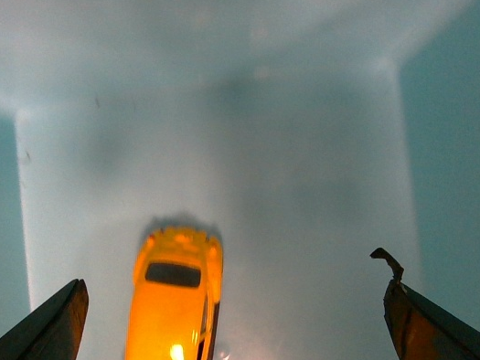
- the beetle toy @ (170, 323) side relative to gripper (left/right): left
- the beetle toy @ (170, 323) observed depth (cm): 17
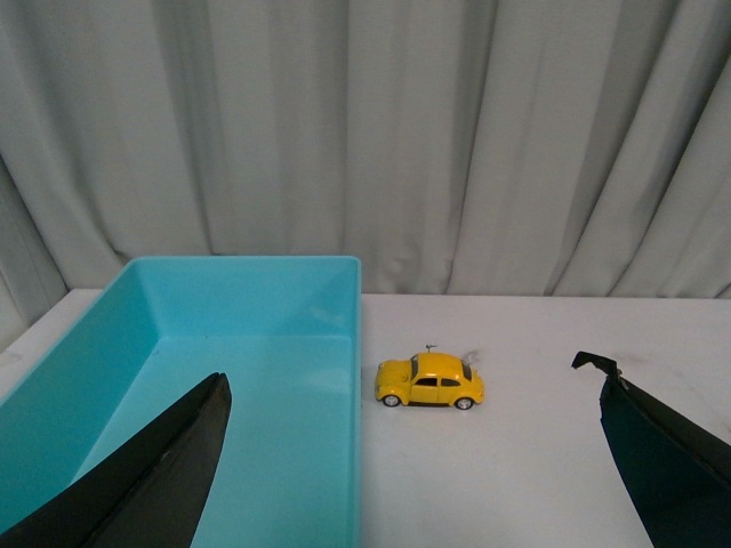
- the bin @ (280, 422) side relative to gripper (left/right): left
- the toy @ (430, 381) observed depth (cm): 43
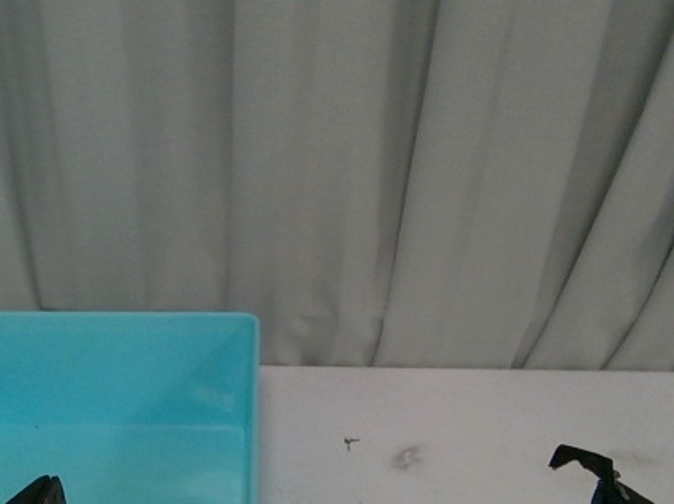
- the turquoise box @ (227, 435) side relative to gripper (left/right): left
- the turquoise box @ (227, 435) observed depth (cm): 52
